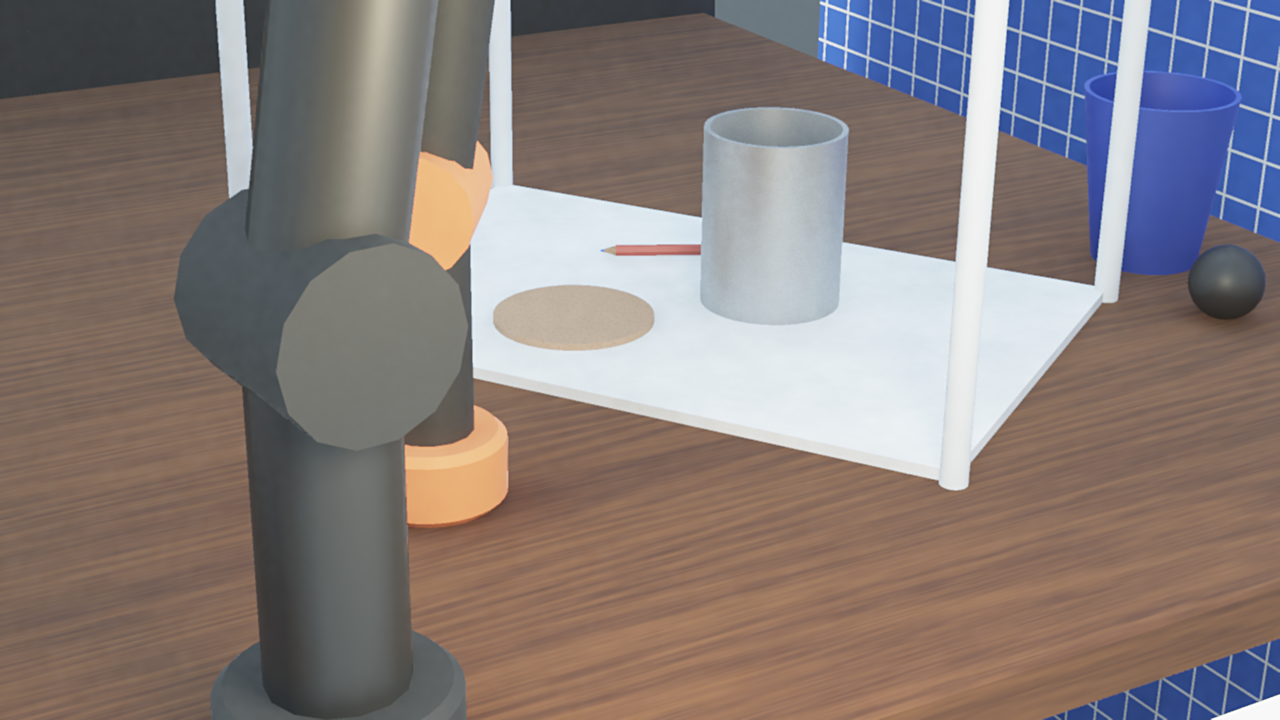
(1) Quick check: how far is the ball seen at column 1226, row 282 from the mug seen at column 772, row 215?
Solution: Approx. 0.261 m.
(2) Find the depth of the ball seen at column 1226, row 282.
Solution: Approx. 1.138 m.
(3) Say the depth of the coaster seen at column 573, row 317.
Solution: Approx. 1.127 m.
(4) What distance separates the cup seen at column 1162, row 165 from the camera?
Solution: Approx. 1.194 m.
(5) Tell me the distance from the viewpoint to pixel column 510, row 389.
Solution: Approx. 1.060 m.
(6) Do you think the mug seen at column 772, row 215 or pixel column 847, row 594 is closer to the camera?
Solution: Pixel column 847, row 594.
(7) From this vantage point, how far off is pixel column 233, row 652?
Solution: Approx. 0.816 m.
